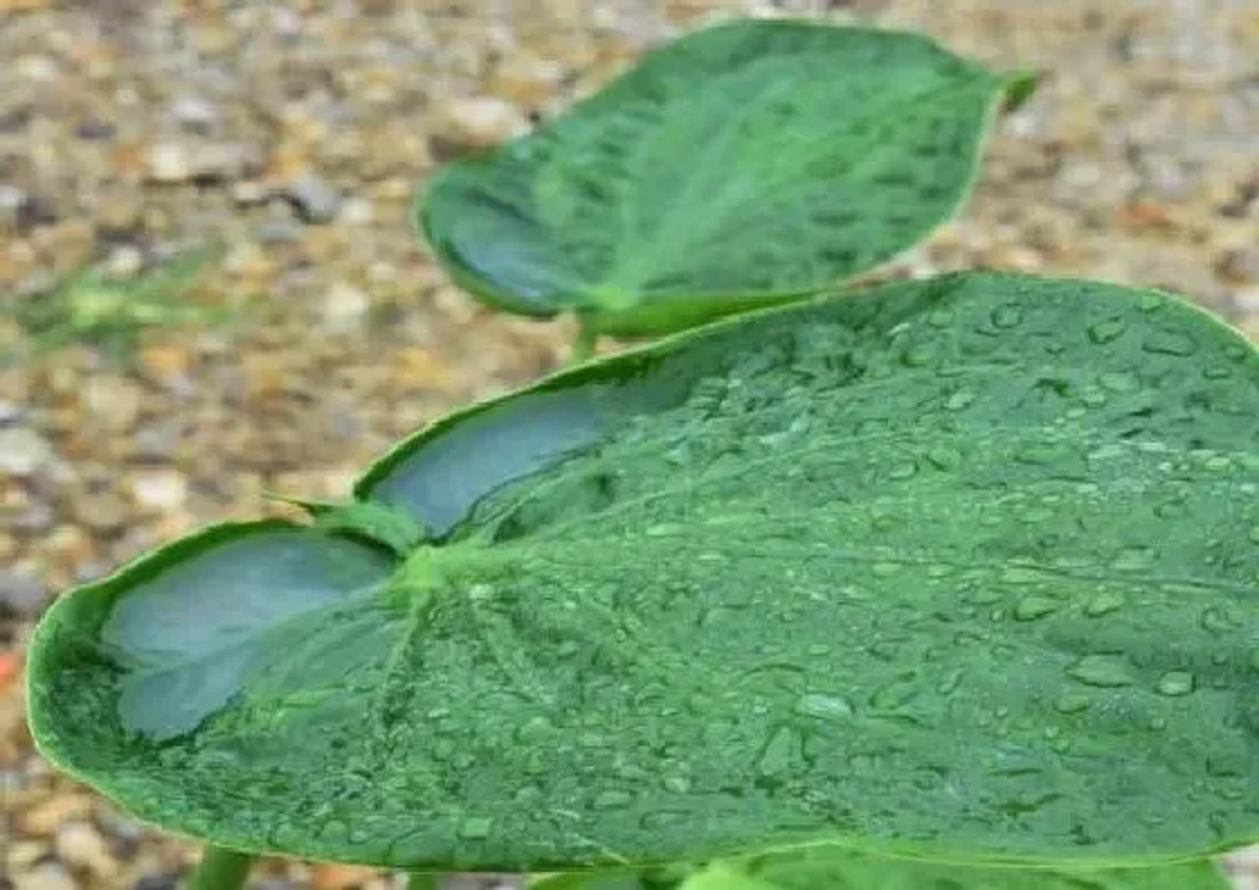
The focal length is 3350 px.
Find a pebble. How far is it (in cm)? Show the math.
Location: (198, 162)
Edges: (147, 162), (257, 160)
Apparent span = √((257 − 147)² + (162 − 160)²) = 110 px
Real span ≈ 3.5 cm
Depth = focal length × real span ÷ apparent span = 3350 × 3.5 ÷ 110 = 106.6 cm
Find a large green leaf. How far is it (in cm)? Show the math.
Location: (718, 178)
Edges: (439, 255), (1028, 88)
Apparent span = √((1028 − 439)² + (255 − 88)²) = 612 px
Real span ≈ 12.2 cm
Depth = focal length × real span ÷ apparent span = 3350 × 12.2 ÷ 612 = 66.8 cm
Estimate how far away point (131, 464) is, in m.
0.938
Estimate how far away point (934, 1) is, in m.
1.169
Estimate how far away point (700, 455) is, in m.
0.558
